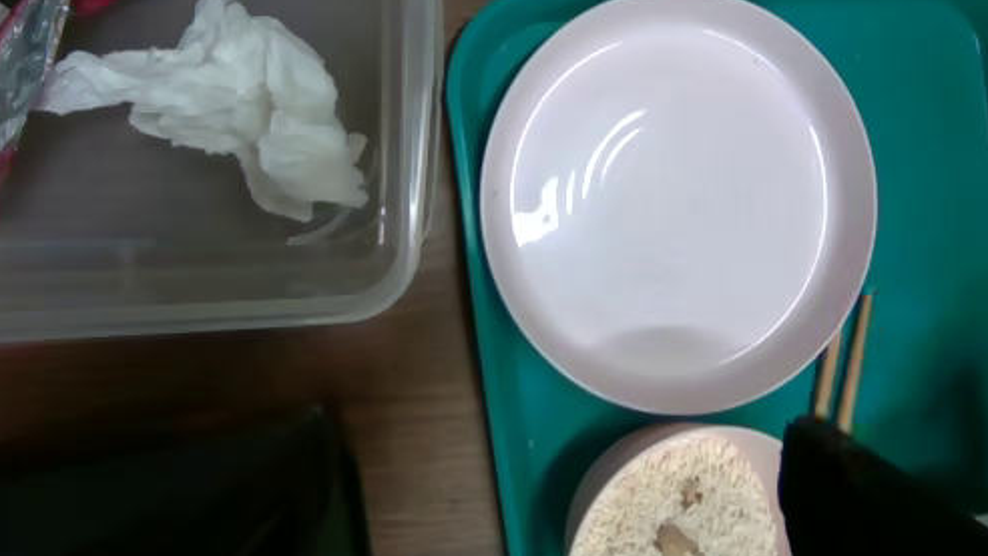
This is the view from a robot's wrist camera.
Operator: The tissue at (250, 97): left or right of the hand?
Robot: Left, as far as I can tell.
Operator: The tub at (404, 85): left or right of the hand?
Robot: Left, as far as I can tell.
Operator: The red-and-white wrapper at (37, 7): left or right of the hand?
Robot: Left, as far as I can tell.
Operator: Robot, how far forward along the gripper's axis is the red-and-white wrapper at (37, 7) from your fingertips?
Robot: About 15 cm.
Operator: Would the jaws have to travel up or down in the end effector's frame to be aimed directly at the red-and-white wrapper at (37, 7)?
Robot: Go up.
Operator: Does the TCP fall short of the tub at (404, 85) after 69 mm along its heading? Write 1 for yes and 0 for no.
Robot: 1
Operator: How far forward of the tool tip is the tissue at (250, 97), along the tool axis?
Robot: Close to 15 cm.
